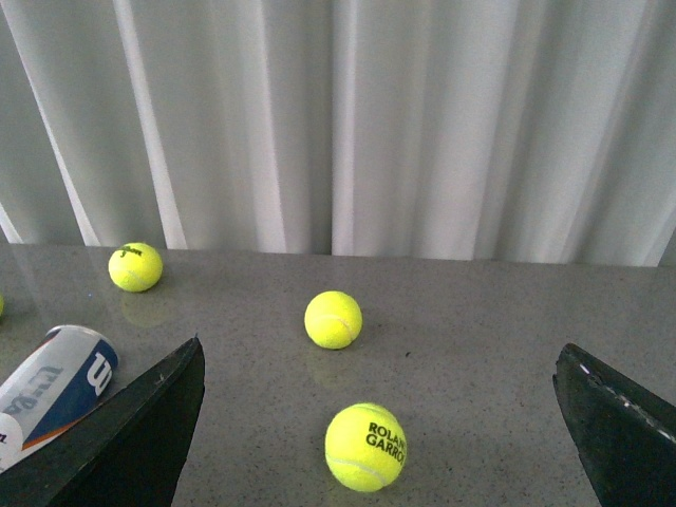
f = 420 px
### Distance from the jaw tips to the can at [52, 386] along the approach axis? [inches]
Approx. 7.1 inches.

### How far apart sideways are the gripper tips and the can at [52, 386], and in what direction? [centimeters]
25.7 centimeters to the left.

